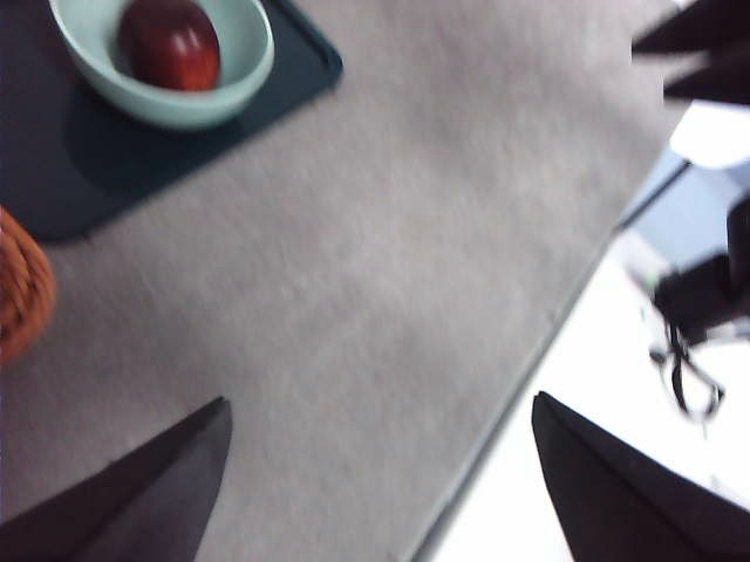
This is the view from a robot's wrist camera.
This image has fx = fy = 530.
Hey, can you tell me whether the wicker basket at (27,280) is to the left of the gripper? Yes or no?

Yes.

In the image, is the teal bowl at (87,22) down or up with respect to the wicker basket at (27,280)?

up

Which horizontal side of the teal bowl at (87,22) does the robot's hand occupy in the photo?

right

